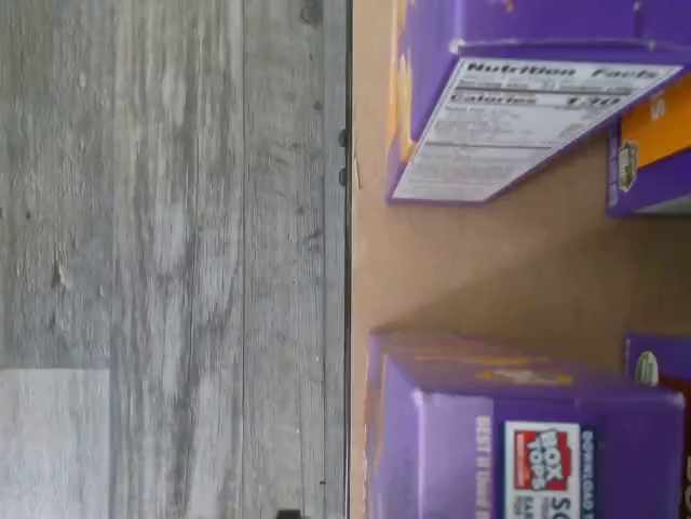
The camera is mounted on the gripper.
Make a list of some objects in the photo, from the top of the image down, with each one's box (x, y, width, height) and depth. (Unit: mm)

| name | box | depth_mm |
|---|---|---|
| purple snack box | [387, 0, 304, 203] | 140 |
| brown cardboard sheet | [351, 0, 340, 519] | 313 |
| purple snack box | [625, 333, 66, 186] | 279 |
| purple snack box | [365, 334, 320, 185] | 111 |

